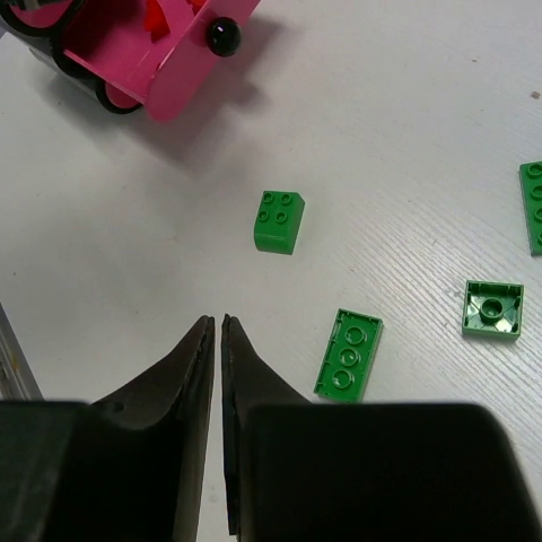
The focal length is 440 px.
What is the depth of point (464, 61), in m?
0.35
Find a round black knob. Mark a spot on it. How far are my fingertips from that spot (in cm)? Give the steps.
Where the fingertips would meet: pixel (218, 327), depth ≈ 14.9 cm
Round black knob: pixel (223, 33), depth ≈ 36.4 cm
Ahead = object depth - fingertip depth = 36.4 - 14.9 = 21.5 cm
Right of the fingertips ≈ -0.6 cm
Down from the fingertips ≈ -21.9 cm
Distance = √(ahead² + right² + down²) = √(21.5² + (-0.6)² + (-21.9)²) = 30.7 cm
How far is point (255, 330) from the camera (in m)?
0.36
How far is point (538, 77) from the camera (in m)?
0.32
